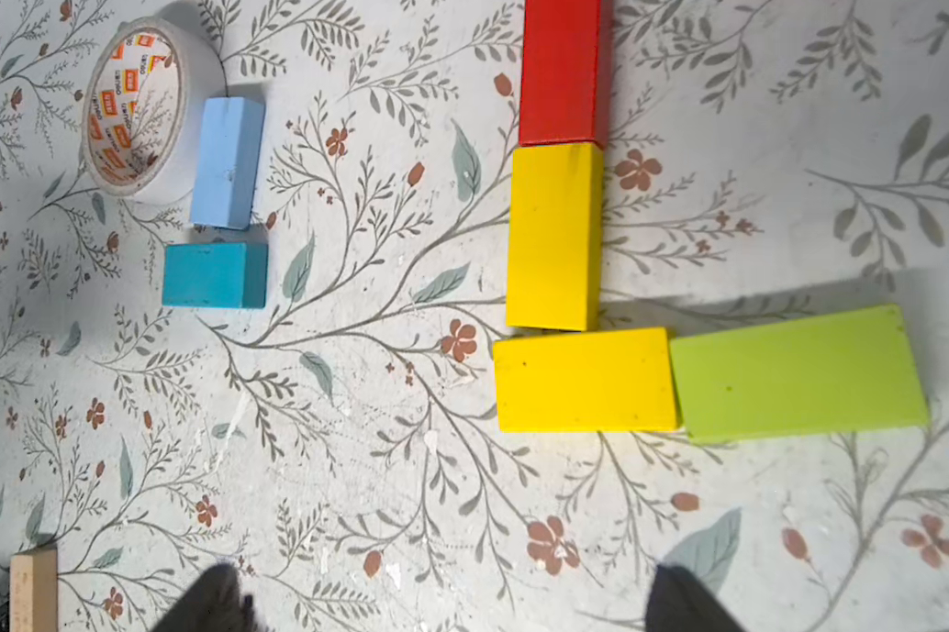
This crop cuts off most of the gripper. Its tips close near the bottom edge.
State the lateral offset of the lime green block seen at 798,374 with respect to the gripper tips.
Options: left by 0.099 m | right by 0.099 m
right by 0.099 m
how far till the fingertips are even with the lime green block seen at 798,374
Options: 0.137 m | 0.228 m | 0.082 m
0.082 m
